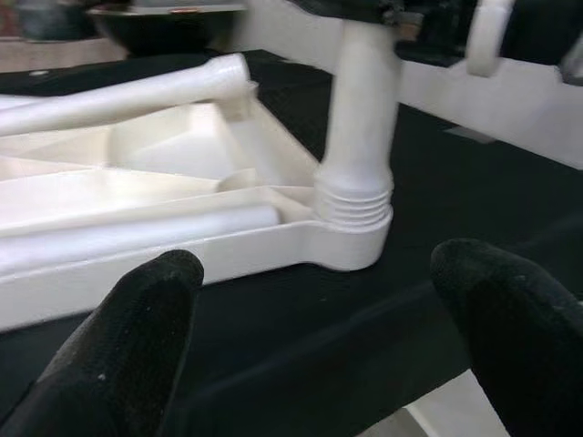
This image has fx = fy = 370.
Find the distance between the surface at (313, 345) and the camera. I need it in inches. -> 8.6 in
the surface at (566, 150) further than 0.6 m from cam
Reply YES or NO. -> NO
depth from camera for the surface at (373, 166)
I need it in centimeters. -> 23.9 cm
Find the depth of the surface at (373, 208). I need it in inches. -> 9.4 in
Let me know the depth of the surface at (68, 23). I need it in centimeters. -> 93.6 cm
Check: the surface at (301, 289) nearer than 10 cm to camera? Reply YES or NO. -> NO
